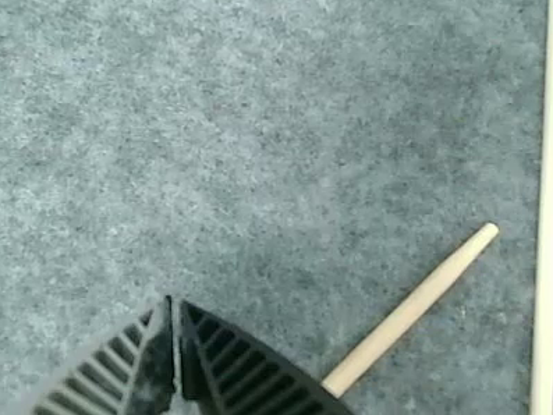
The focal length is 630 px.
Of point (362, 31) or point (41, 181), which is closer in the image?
point (41, 181)

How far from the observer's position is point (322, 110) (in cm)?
17.0

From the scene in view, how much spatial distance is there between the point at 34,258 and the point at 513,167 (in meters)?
0.13

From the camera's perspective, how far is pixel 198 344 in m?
0.11

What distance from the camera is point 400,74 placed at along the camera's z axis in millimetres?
176

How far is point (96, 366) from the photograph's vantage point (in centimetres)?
10.2

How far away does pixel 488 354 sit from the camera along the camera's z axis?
0.554 ft

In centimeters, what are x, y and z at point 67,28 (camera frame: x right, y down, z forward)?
(-5.4, -4.6, 16.3)

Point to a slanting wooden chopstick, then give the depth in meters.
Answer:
(413, 307), 0.163 meters

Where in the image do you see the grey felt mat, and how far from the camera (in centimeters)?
(77, 71), 16.1 centimeters

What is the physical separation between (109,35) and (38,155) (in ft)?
0.12

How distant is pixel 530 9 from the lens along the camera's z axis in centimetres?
18.6

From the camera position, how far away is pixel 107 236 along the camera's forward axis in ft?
0.51

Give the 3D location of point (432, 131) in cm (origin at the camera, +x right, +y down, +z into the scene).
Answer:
(4.2, -2.1, 17.6)

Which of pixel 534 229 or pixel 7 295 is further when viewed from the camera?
pixel 534 229

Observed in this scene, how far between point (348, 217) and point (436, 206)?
25mm

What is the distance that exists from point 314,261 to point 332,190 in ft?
0.06

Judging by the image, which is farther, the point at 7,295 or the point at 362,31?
the point at 362,31

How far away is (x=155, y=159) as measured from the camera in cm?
16.0
